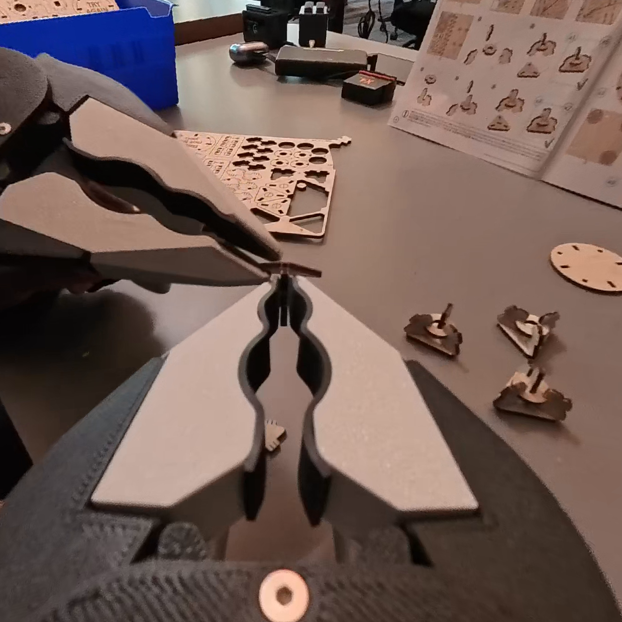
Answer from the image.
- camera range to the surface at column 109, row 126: 16 cm
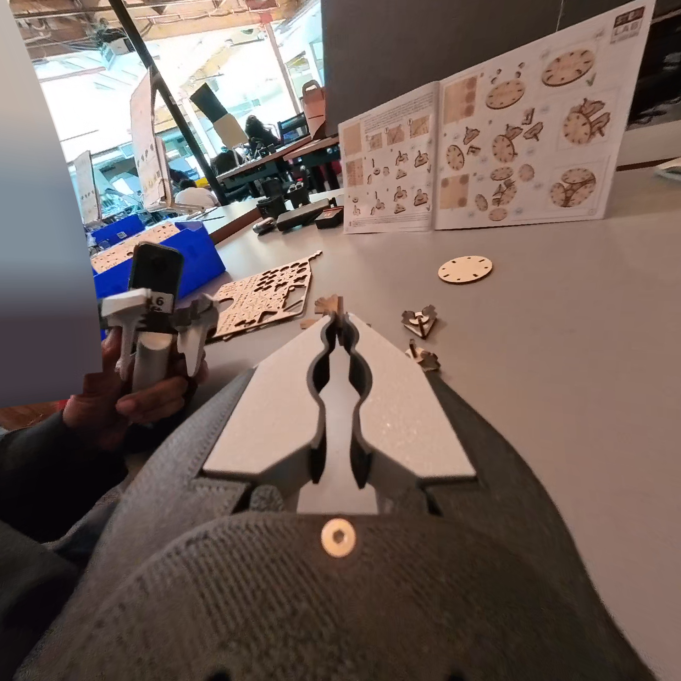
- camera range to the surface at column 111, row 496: 27 cm
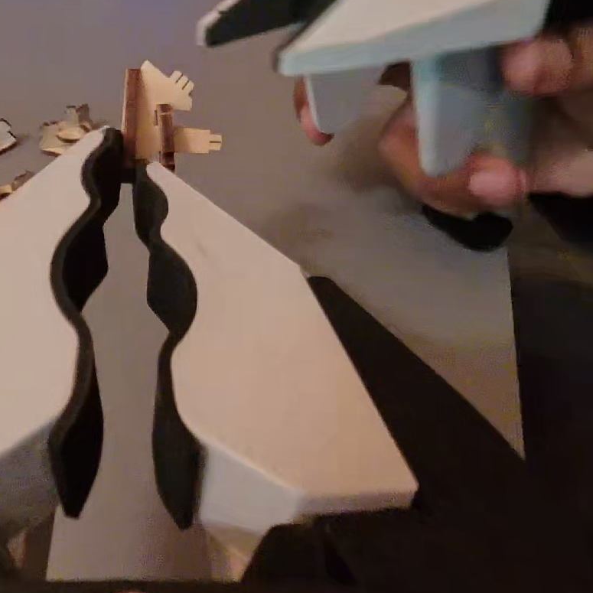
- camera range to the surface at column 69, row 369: 8 cm
